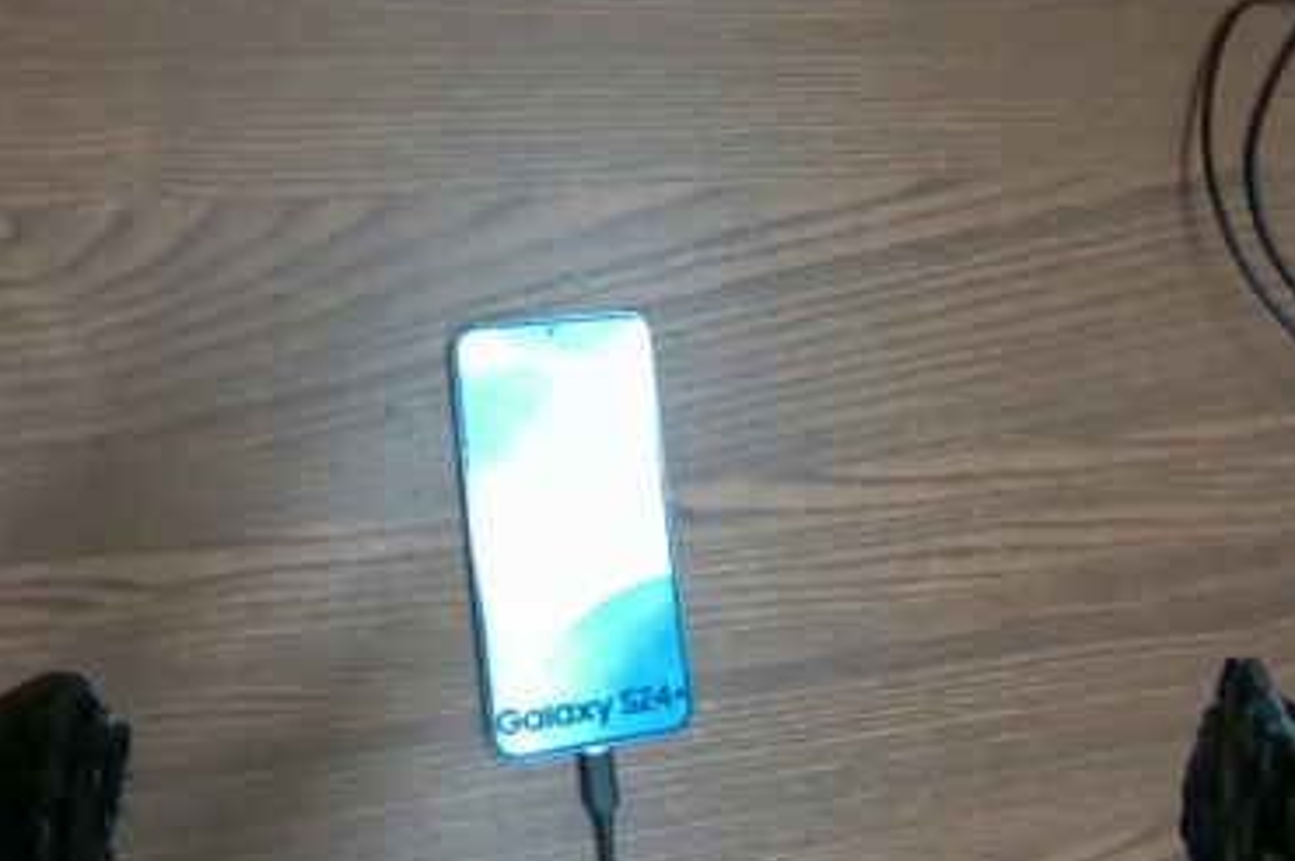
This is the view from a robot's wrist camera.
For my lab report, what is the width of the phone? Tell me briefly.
The phone is roughly 74 millimetres across.
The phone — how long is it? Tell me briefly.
The estimated length of the phone is 158 millimetres.
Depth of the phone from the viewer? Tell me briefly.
Relative to the camera, the phone sits at a depth of 424 millimetres.
